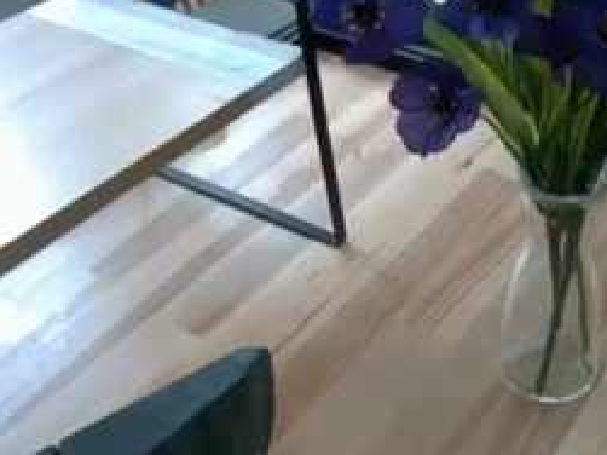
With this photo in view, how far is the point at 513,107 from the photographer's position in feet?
1.058

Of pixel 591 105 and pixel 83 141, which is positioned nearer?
pixel 591 105

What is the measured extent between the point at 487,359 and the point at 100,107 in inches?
10.08

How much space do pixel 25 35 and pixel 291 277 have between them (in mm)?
219

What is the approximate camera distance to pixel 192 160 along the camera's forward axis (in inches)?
26.23

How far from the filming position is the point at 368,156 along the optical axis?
64.1 cm

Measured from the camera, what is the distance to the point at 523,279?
421 mm

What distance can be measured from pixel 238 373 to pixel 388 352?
38.4 centimetres

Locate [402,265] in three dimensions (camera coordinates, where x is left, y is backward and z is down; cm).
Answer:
(-6.8, -53.3, 2.6)

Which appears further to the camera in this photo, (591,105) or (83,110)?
(83,110)

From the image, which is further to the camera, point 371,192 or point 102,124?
point 371,192

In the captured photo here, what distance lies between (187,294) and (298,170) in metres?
0.149

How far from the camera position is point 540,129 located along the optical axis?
1.074 ft

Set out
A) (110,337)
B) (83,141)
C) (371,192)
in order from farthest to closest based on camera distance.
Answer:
(371,192)
(110,337)
(83,141)

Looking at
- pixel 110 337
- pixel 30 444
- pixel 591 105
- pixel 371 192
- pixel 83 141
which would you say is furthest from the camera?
pixel 371 192

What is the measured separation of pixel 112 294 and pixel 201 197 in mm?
110

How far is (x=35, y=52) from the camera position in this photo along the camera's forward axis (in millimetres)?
506

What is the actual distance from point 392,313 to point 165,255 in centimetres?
17.4

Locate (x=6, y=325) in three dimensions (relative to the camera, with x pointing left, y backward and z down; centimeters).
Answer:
(18.6, -54.7, 6.4)

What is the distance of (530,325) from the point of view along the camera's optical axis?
431mm

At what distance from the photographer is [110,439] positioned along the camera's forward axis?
0.266 ft

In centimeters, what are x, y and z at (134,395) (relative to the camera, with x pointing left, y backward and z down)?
(9.6, -48.2, 9.8)

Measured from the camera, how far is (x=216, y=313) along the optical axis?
525 mm
